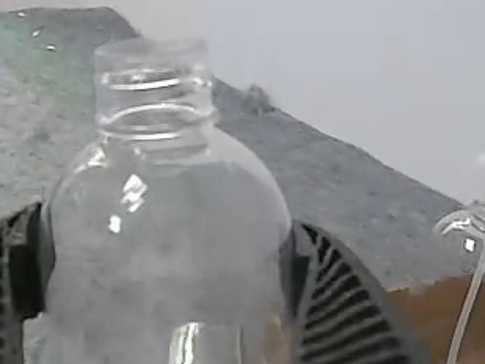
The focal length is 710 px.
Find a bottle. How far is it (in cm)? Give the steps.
Location: (168, 226)
Endpoints: (54, 253), (290, 249)
Apparent size = sqrt((290 - 54)^2 + (253 - 249)^2) = 236 px
True size ≈ 4.0 cm
Depth = focal length * true size / apparent size = 710 * 4.0 / 236 = 12.0 cm
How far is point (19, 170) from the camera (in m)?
0.508
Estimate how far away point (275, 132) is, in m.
0.642
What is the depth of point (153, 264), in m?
0.113
